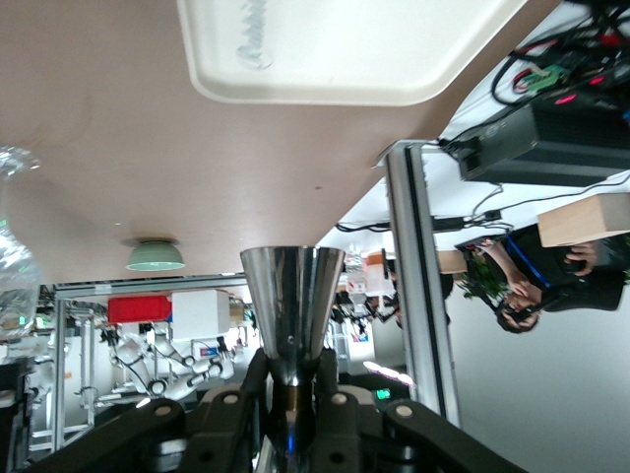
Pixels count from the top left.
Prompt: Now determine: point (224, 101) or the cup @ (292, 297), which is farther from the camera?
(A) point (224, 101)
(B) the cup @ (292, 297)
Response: A

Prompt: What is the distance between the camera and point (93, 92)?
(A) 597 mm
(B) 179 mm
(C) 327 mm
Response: C

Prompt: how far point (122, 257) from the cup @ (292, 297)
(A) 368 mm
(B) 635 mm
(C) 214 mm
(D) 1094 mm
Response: D

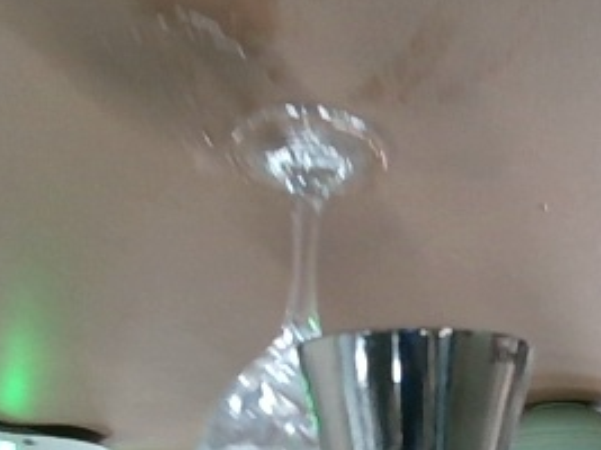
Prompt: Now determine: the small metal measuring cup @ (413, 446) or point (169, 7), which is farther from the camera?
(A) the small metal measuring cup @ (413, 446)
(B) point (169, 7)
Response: B

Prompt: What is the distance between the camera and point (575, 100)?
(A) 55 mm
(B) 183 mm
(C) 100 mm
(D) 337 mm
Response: D

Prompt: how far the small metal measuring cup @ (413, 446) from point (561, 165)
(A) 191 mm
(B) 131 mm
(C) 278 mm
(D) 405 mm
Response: C

